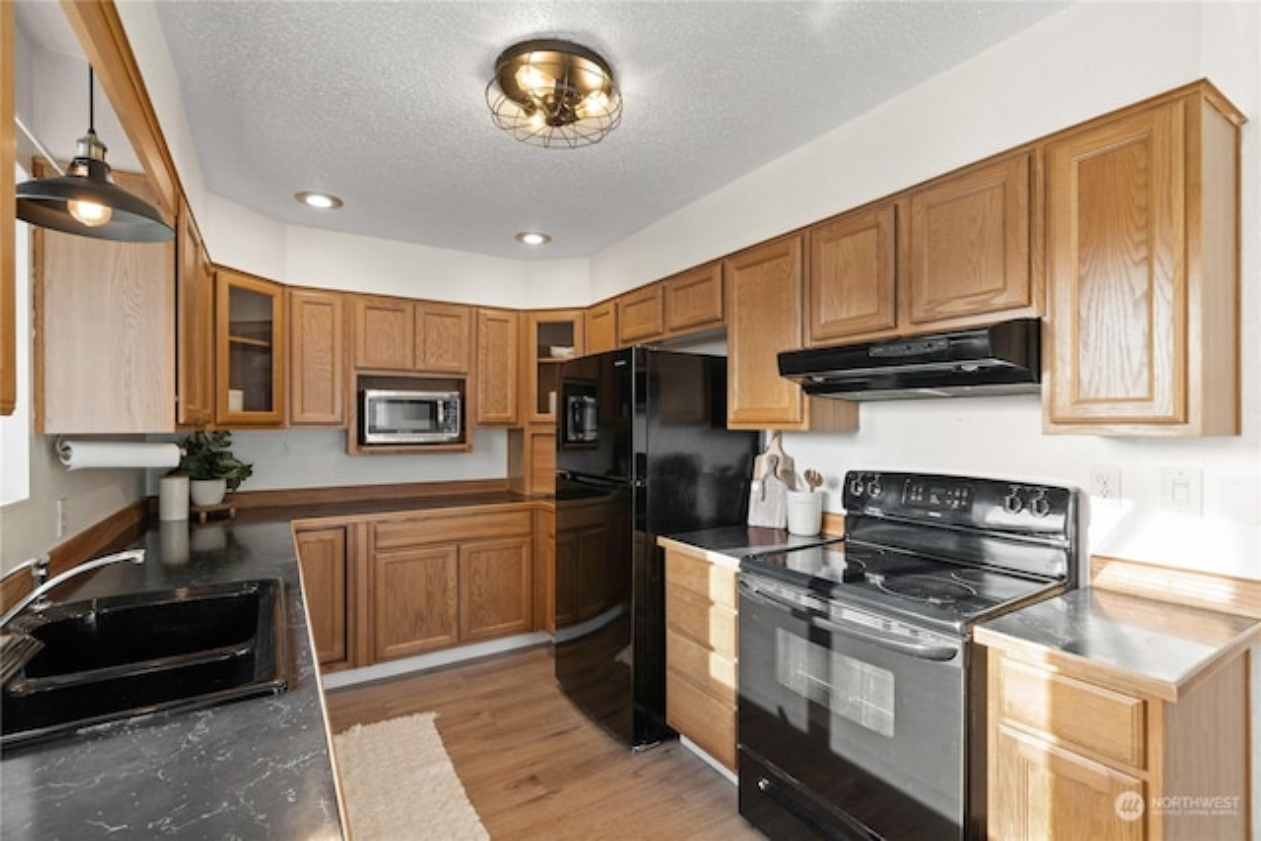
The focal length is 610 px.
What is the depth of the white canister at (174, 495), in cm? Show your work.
Edges: (174, 474), (173, 522)
Physical span ≈ 22.7 cm
Span in the image = √((174 − 173)² + (522 − 474)²) = 48 px
Distance from the camera = focal length × physical span / span in the image = 610 × 22.7 / 48 = 288.5 cm
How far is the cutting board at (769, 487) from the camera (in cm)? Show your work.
Edges: (772, 453), (766, 528)
Physical span ≈ 32.6 cm
Span in the image = √((772 − 766)² + (528 − 453)²) = 75 px
Distance from the camera = focal length × physical span / span in the image = 610 × 32.6 / 75 = 265.1 cm
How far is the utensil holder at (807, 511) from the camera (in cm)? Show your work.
Edges: (804, 490), (804, 537)
Physical span ≈ 19.4 cm
Span in the image = 537 − 490 = 47 px
Distance from the camera = focal length × physical span / span in the image = 610 × 19.4 / 47 = 251.8 cm
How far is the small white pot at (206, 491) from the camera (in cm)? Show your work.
Edges: (189, 491), (227, 491)
Physical span ≈ 18.4 cm
Span in the image = 227 − 189 = 38 px
Distance from the camera = focal length × physical span / span in the image = 610 × 18.4 / 38 = 295.4 cm
